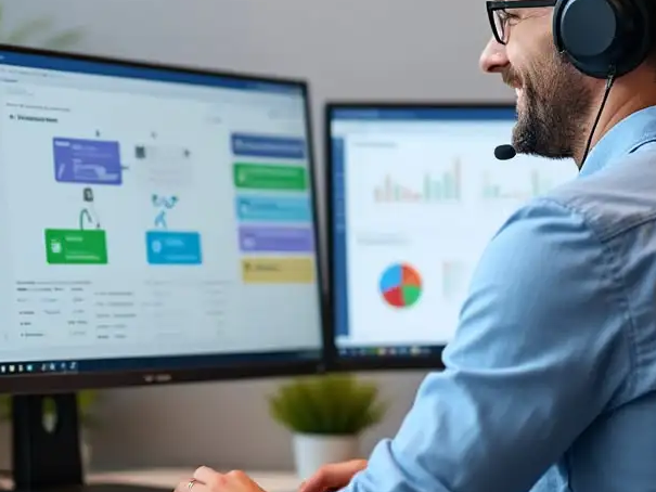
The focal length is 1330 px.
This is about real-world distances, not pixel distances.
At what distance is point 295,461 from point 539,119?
2.99ft

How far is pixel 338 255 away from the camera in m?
1.82

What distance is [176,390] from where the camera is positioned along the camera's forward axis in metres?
2.00

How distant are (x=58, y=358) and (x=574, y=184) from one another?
71 centimetres

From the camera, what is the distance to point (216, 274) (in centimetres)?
169

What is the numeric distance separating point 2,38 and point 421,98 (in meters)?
0.65

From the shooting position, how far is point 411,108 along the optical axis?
185 cm

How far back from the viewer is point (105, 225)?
5.13 feet

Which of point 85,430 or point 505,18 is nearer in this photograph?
point 505,18

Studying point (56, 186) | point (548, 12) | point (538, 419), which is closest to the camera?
point (538, 419)

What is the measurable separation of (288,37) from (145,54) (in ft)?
0.74

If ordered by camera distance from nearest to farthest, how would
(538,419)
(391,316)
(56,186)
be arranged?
(538,419), (56,186), (391,316)

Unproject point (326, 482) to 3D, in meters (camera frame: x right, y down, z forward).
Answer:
(0.00, 0.23, 1.31)

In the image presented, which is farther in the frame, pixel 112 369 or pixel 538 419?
pixel 112 369

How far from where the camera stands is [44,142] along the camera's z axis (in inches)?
59.7

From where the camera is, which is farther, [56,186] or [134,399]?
[134,399]

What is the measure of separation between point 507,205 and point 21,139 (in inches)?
27.4

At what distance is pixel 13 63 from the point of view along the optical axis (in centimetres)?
150

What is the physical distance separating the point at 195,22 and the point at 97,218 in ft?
1.96

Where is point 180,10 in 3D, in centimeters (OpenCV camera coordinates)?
(-23, -37, 206)

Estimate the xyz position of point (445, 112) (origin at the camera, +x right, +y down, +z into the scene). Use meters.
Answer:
(0.16, -0.19, 1.85)

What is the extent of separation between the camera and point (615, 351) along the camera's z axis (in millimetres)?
956

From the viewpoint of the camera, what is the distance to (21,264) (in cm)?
147
